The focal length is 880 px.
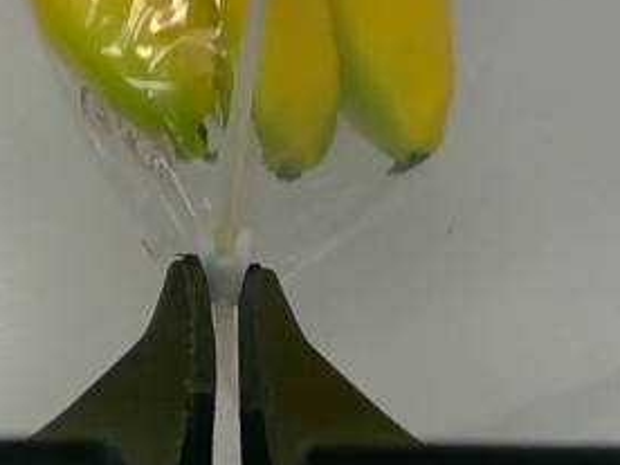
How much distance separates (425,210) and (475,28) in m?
0.086

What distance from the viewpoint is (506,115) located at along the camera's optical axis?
1.331 ft

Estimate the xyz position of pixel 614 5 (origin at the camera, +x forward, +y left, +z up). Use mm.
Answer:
(419, -143, 107)

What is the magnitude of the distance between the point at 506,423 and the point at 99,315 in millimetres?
188

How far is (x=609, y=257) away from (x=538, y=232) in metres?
0.038

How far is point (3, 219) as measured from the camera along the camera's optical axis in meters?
0.346

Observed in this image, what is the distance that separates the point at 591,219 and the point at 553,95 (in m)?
0.060

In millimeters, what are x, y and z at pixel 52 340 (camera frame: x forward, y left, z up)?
(353, 104, -44)

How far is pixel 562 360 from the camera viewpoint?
41.7 centimetres

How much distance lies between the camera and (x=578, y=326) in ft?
1.373

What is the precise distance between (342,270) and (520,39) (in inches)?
5.30

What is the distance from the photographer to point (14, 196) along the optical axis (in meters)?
0.347

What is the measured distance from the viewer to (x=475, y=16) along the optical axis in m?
0.400

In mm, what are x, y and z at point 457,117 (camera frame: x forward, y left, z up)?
(399, -65, 52)

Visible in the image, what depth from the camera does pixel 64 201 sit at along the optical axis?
1.156 ft

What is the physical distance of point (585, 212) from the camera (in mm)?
418

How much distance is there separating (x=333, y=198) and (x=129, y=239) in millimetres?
90

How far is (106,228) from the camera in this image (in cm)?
35.8
